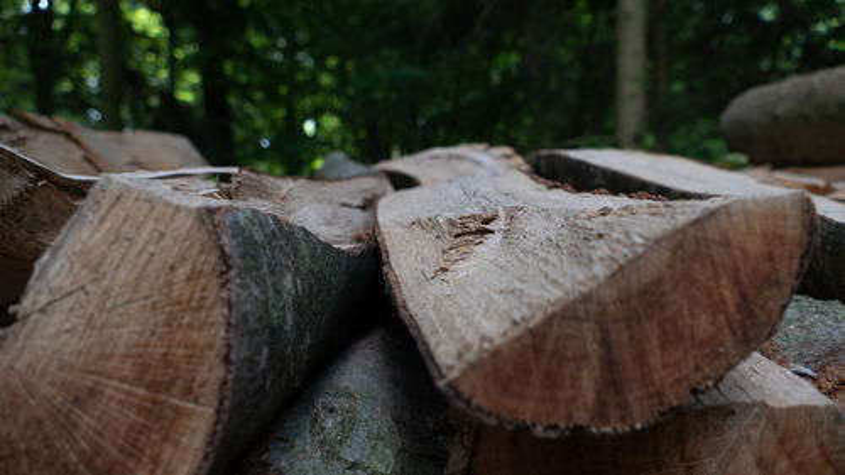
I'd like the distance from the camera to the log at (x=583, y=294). about 13.3 inches
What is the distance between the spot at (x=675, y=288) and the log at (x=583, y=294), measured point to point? about 2.4 inches
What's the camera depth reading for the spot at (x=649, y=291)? about 13.8 inches
